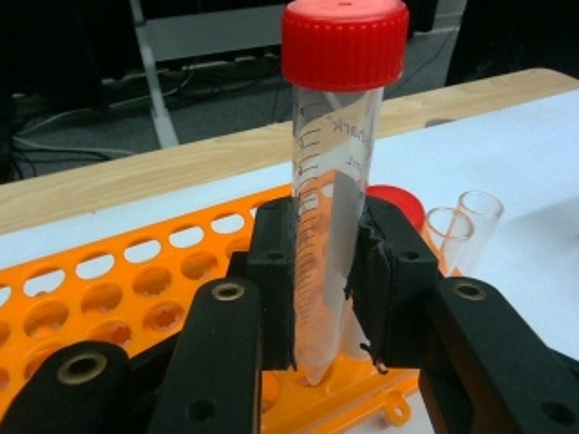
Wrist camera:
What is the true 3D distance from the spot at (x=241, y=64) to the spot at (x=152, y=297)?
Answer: 209.5 cm
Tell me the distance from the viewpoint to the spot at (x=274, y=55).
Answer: 213.7 cm
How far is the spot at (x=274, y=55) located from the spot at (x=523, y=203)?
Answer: 205.2 cm
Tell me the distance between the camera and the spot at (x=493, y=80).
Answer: 51.3 cm
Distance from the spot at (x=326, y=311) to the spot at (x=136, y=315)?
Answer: 10.5 cm
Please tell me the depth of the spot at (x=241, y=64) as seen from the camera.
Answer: 208.0 cm
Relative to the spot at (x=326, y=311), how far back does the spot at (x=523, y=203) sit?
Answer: 20.4 cm
